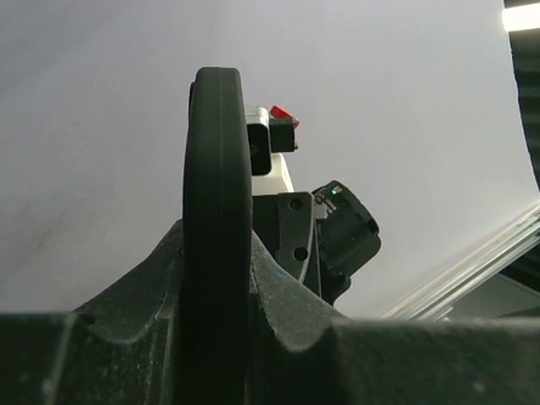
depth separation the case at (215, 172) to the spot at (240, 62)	0.538 m
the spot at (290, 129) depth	0.297 m
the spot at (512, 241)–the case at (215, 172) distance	0.921 m
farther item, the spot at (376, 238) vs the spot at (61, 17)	The spot at (61, 17)
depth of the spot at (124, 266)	0.669 m
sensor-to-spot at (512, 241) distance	0.900 m
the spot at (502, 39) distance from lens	0.776 m
